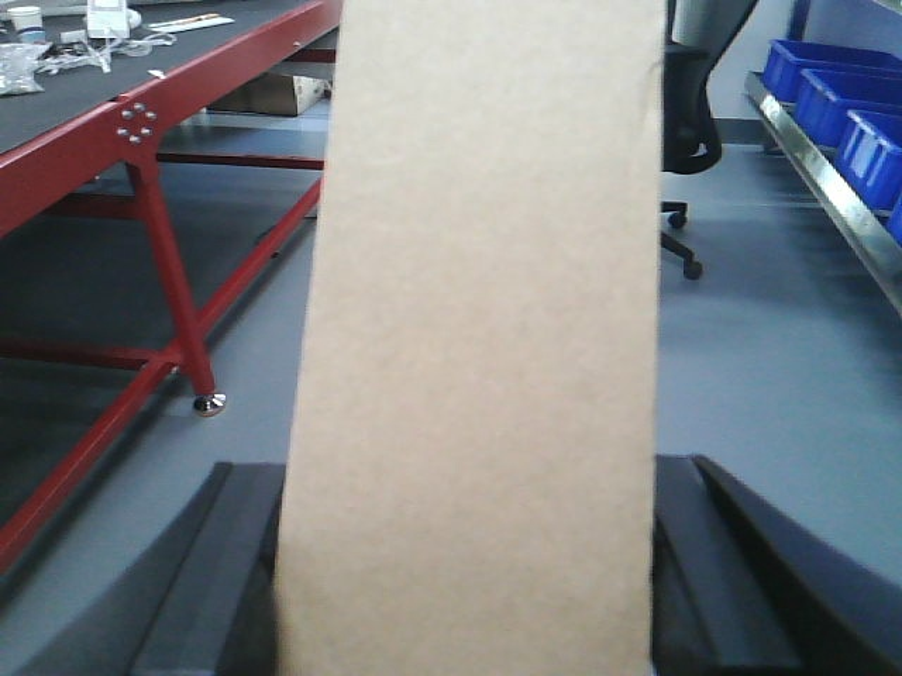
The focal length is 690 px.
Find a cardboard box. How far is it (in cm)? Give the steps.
Position in the image: (478, 352)
Endpoints: (304, 334), (655, 341)
Span in the image = sqrt((655 - 304)^2 + (341 - 334)^2) = 351 px
Actual span: about 4.4 cm
Distance from the camera = focal length * actual span / span in the image = 690 * 4.4 / 351 = 8.6 cm
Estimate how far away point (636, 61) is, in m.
0.093
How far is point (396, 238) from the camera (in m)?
0.089
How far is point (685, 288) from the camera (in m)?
2.131
